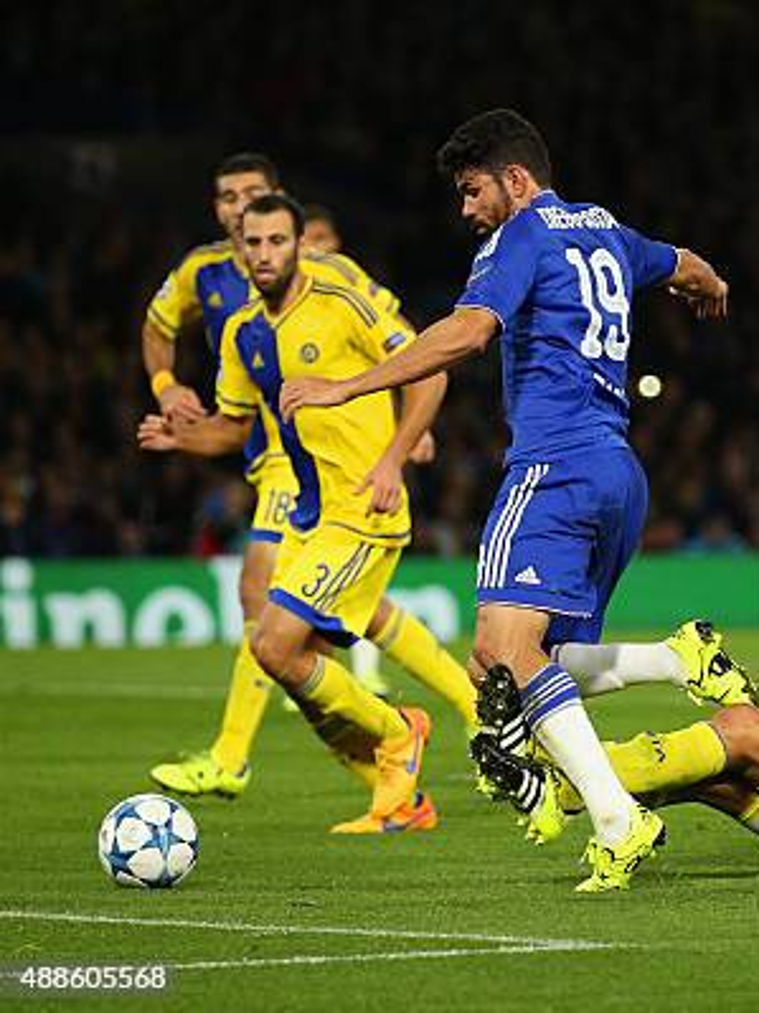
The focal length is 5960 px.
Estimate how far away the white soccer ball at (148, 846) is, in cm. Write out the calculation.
Endpoints: (97, 840), (199, 840)
Real size ≈ 32.1 cm
Size in pixels = 199 - 97 = 102 px
Depth = focal length * real size / size in pixels = 5960 * 32.1 / 102 = 1875.6 cm
